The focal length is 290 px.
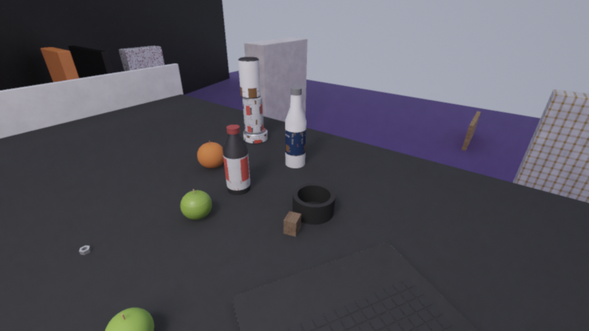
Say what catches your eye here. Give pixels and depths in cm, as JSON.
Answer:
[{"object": "block", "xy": [292, 223], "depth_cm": 60.0}, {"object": "can", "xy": [249, 77], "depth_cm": 91.7}, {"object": "bottle", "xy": [236, 162], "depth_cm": 70.1}]

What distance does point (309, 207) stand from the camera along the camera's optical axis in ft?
2.06

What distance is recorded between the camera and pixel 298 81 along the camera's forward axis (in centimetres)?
258.6

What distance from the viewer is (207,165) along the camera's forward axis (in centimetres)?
83.7

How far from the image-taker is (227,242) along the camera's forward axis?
0.60 meters

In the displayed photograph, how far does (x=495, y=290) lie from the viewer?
1.646 feet

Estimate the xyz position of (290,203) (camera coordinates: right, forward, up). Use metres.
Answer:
(-0.010, 0.717, -0.093)

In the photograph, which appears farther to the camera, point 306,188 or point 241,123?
point 241,123

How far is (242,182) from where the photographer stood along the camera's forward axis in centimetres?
73.3

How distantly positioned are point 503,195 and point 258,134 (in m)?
0.73

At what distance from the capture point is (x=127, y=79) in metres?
1.33

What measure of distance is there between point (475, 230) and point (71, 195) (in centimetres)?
96.6

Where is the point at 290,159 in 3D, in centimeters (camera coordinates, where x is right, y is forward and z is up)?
(-1.1, 86.1, 1.8)

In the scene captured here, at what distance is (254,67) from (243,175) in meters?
0.38

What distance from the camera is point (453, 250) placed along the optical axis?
22.96 inches

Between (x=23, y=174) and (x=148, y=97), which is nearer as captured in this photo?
(x=23, y=174)

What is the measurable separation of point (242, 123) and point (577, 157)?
1.66 metres

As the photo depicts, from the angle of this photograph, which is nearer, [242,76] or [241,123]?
[242,76]
